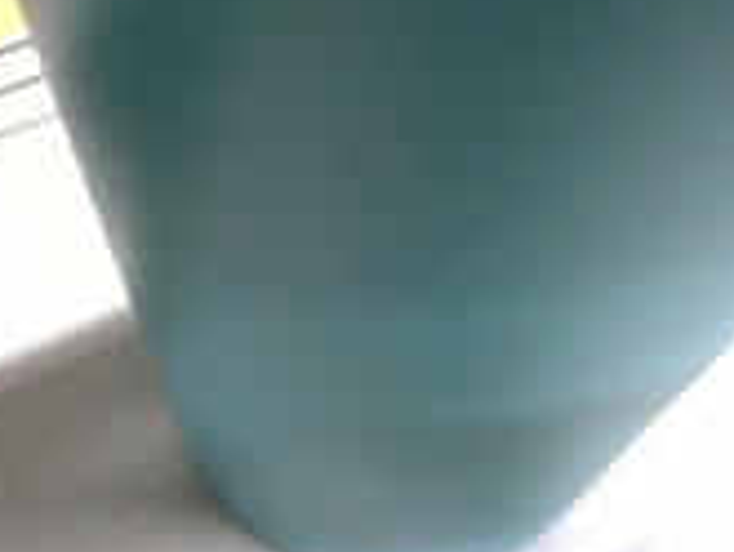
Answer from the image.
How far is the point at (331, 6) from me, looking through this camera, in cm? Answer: 4.2 cm
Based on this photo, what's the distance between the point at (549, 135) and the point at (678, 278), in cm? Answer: 1.9 cm
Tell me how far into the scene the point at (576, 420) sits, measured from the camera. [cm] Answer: 8.0 cm
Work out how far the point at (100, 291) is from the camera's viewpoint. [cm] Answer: 14.0 cm
